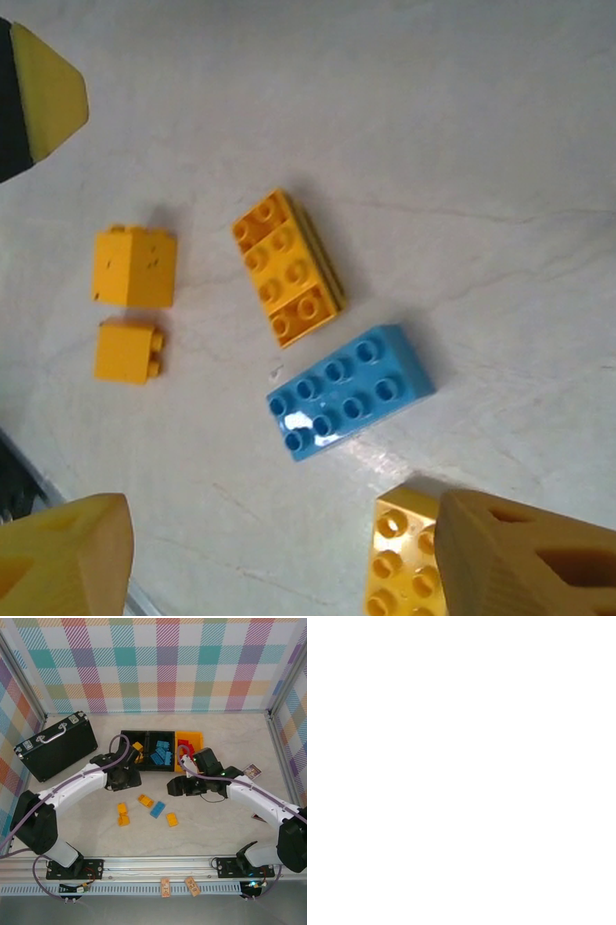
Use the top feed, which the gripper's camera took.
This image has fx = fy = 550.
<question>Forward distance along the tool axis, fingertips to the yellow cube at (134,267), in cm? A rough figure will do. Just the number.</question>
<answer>19</answer>
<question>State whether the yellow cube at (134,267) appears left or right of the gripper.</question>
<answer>left</answer>
